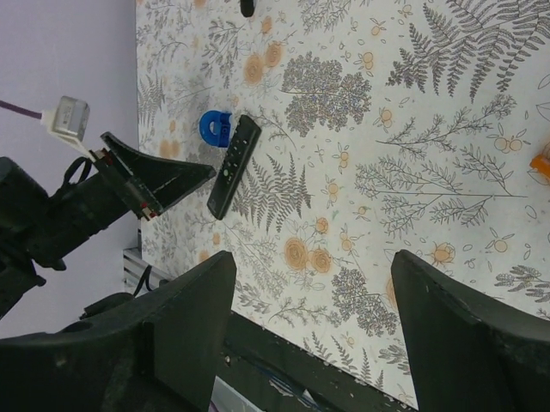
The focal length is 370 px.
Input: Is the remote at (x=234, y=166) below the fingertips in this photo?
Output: No.
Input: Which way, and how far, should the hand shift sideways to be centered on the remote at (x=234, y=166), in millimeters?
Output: That's 109 mm to the left.
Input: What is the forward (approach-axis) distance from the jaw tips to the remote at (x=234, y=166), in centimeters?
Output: 28.4 cm.
